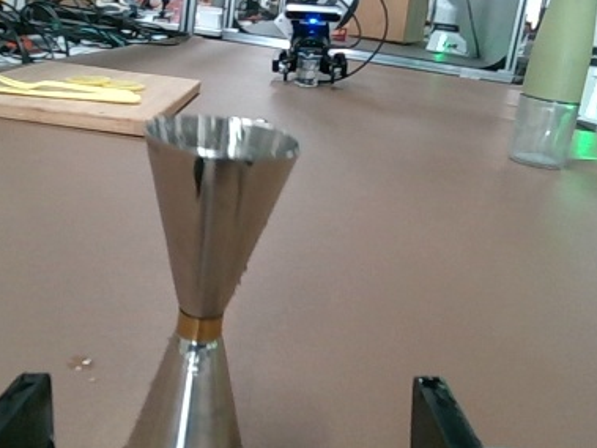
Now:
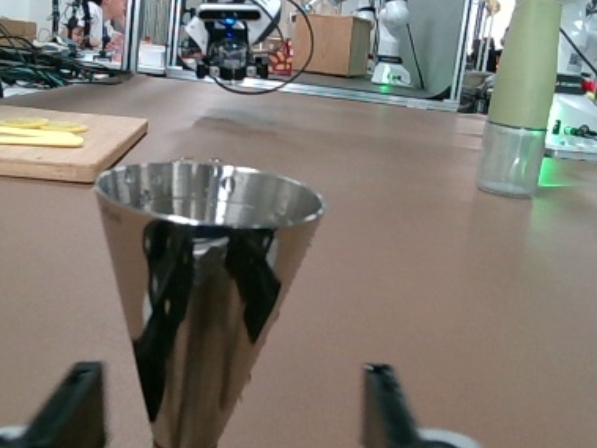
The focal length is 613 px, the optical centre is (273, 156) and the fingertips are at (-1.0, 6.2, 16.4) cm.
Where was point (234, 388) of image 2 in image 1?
[236, 274]
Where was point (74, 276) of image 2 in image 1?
[129, 212]
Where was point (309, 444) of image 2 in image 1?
[317, 349]
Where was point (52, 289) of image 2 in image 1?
[111, 221]
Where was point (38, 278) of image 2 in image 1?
[100, 212]
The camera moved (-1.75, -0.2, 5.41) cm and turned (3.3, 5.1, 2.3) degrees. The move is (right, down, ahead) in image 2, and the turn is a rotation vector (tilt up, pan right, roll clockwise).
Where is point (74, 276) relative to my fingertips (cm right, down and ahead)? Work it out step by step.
Match in image 1: (129, 212)
Lens distortion: small
Without the rotation = (129, 212) rotated by (-3.3, -5.1, -2.3) degrees = (72, 257)
Disparity in y = 257 - 276 = -19 px
Pixels from centre = 257 - 156 = 101 px
Depth = (focal length * move down - pixels from centre * move ahead) / disparity = (613 * (-0.2) - 101 * 5.41) / (-19) = (-122.6 - 546.41) / (-19) = -669.01 / (-19) = 35.2 cm
Right of the camera = (x - centre x) * depth / focal length = (74 - 273) * 35.2 / 613 = -11.4 cm
Down from the camera = (y - centre y) * depth / focal length = (276 - 156) * 35.2 / 613 = 6.9 cm
From the fingertips = (right, down, depth) - fingertips = (-11.4, 6.9, 35.2) - (-1.0, 6.2, 16.4) = (-10.4, 0.7, 18.8) cm
If I closed now, would that point be between the fingertips? no
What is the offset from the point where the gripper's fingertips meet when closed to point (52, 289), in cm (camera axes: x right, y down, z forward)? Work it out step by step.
Match in image 1: (111, 221)
Lens distortion: small
Without the rotation = (111, 221) rotated by (-3.3, -5.1, -2.3) degrees = (53, 267)
Disparity in y = 267 - 289 = -22 px
Pixels from centre = 267 - 156 = 111 px
Depth = (focal length * move down - pixels from centre * move ahead) / disparity = (613 * (-0.2) - 111 * 5.41) / (-22) = (-122.6 - 600.51) / (-22) = -723.11 / (-22) = 32.9 cm
Right of the camera = (x - centre x) * depth / focal length = (52 - 273) * 32.9 / 613 = -11.9 cm
Down from the camera = (y - centre y) * depth / focal length = (289 - 156) * 32.9 / 613 = 7.1 cm
From the fingertips = (right, down, depth) - fingertips = (-11.9, 7.1, 32.9) - (-1.0, 6.2, 16.4) = (-10.9, 0.9, 16.5) cm
If I closed now, would that point be between the fingertips? no
